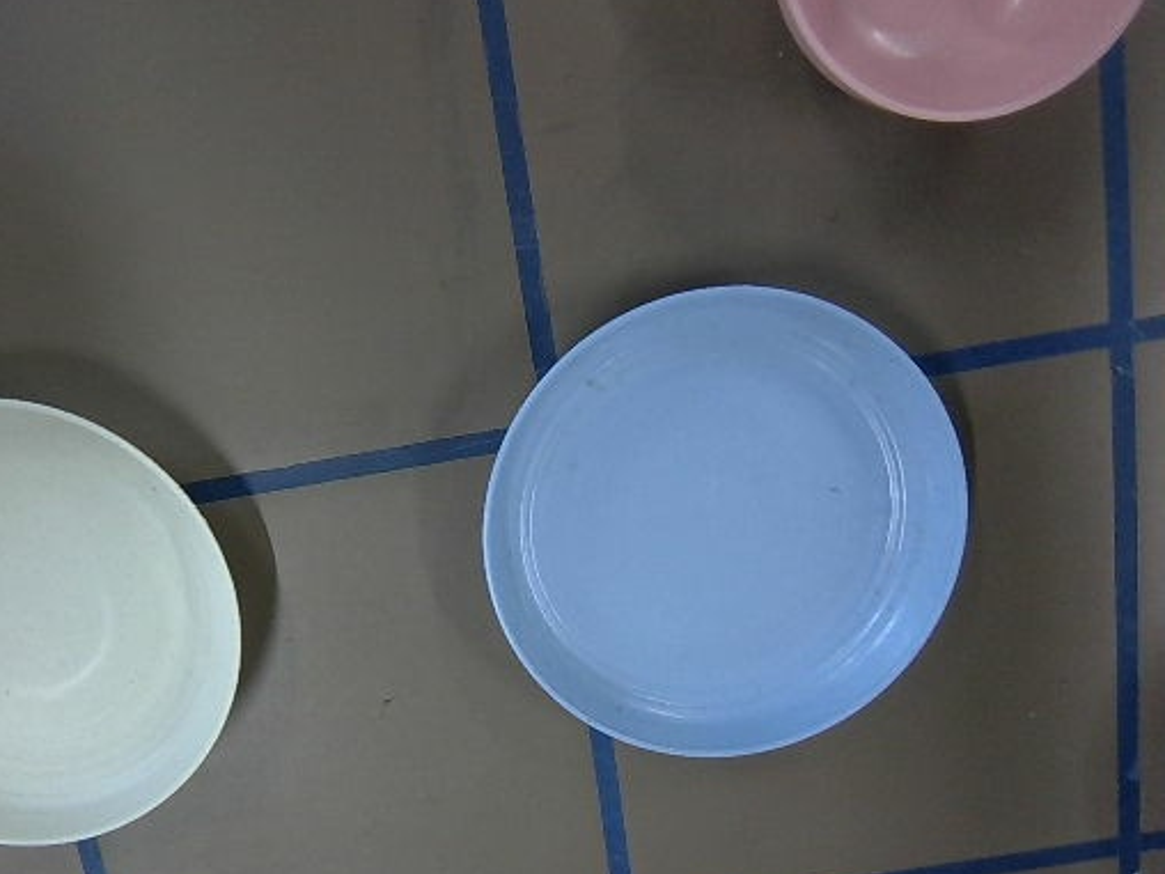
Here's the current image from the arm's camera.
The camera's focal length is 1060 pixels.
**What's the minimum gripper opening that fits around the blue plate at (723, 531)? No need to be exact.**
about 8 in

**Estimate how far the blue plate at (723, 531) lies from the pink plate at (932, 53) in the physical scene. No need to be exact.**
about 8 in

